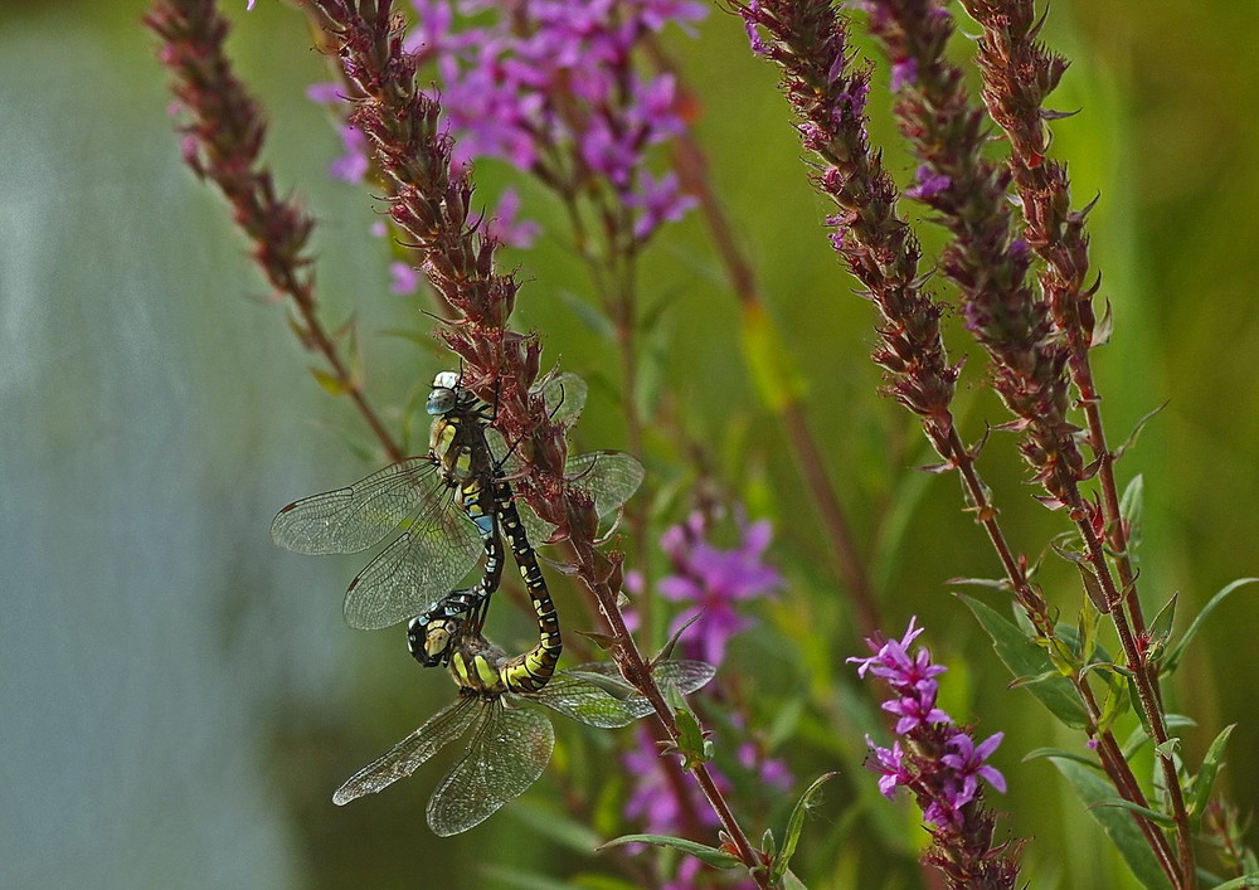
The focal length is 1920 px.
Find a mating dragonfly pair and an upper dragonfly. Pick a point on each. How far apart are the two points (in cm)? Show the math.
Mating dragonfly pair: at (452, 622), depth ≈ 42.1 cm
Upper dragonfly: at (437, 505), depth ≈ 44.0 cm
Difference in the image plane ≈ 2.6 cm
Depth difference = 44.0 − 42.1 = 1.9 cm
Straight-line distance = √(difference in the image plane² + depth difference²) = √(2.6² + 1.9²) = 3.2 cm
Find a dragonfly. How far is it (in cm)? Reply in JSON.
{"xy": [506, 728], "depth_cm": 42.3}
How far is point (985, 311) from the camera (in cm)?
32.3
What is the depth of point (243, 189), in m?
0.46
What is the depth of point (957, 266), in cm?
32.1
